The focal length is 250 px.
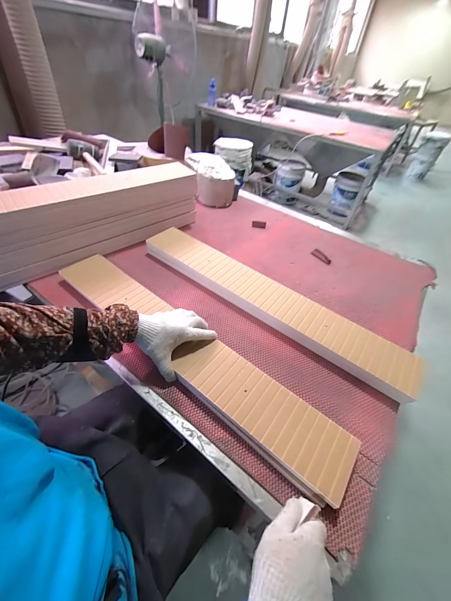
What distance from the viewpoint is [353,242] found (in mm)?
916

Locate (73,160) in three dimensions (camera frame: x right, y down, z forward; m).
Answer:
(-0.588, -0.541, 0.971)

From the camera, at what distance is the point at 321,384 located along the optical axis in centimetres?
53.5

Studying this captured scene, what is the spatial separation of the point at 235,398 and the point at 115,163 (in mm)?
1011

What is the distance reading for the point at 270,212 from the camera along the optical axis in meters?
1.051

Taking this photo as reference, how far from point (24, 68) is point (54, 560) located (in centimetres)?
213.8

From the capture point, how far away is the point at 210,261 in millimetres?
715

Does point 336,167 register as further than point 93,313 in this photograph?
Yes

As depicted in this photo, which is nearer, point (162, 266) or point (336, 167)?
point (162, 266)

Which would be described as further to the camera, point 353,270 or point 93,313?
point 353,270

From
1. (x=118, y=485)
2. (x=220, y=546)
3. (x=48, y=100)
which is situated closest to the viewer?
(x=118, y=485)

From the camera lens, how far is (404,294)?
73.4 centimetres

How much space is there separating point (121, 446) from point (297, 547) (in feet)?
1.069

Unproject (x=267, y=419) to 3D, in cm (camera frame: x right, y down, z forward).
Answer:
(7.3, 20.9, 44.1)

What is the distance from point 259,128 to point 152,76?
98.6 centimetres

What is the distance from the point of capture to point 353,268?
2.649ft

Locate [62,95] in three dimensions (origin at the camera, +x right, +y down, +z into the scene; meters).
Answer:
(-0.975, -1.222, 1.500)

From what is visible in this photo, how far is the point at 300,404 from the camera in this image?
467mm

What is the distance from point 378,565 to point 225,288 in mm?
1159

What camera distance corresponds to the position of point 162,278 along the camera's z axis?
71.7 centimetres

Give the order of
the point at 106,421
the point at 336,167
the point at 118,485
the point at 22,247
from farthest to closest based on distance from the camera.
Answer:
the point at 336,167, the point at 22,247, the point at 106,421, the point at 118,485

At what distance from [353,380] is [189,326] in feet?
1.218

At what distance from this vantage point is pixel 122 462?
444 mm
